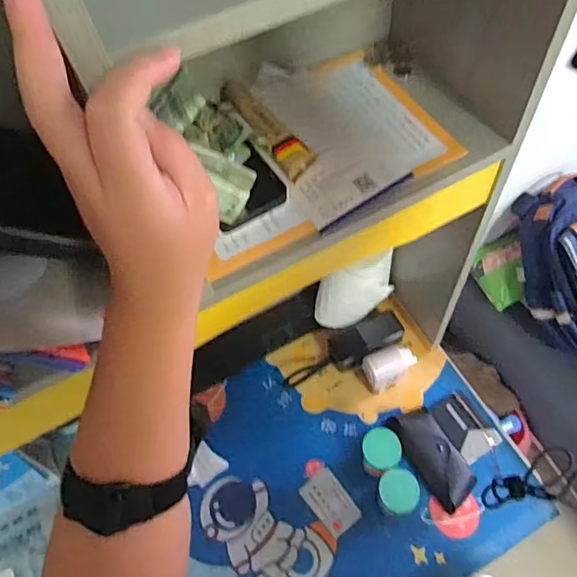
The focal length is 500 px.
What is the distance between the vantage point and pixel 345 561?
750mm

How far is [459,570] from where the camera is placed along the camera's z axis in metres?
0.736

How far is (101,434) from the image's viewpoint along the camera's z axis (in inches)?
11.86

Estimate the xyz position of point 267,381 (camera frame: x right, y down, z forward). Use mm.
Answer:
(-34, 161, 886)

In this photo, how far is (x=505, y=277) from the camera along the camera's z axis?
1198 millimetres

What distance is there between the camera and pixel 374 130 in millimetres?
459

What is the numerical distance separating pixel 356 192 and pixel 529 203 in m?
0.866

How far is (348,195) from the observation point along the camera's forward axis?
0.423 meters

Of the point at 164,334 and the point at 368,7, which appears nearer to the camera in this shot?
the point at 164,334

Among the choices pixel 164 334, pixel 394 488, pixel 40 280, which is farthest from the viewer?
pixel 394 488

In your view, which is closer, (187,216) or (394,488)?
(187,216)

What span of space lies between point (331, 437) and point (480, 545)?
26.7 centimetres

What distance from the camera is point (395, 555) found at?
0.747m

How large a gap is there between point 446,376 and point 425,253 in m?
0.217

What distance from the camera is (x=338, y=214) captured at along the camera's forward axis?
1.372 feet

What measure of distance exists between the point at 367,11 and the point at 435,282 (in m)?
0.469

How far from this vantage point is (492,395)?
134.6 centimetres

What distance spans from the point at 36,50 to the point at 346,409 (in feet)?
2.501

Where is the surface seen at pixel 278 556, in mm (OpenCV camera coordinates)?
(-11, 395, 763)

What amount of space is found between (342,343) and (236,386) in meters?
0.201

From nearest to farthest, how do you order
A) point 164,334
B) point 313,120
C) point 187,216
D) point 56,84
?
1. point 56,84
2. point 187,216
3. point 164,334
4. point 313,120

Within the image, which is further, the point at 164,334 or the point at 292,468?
the point at 292,468

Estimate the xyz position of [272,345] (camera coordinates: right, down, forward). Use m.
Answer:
(-0.026, 0.098, 0.891)
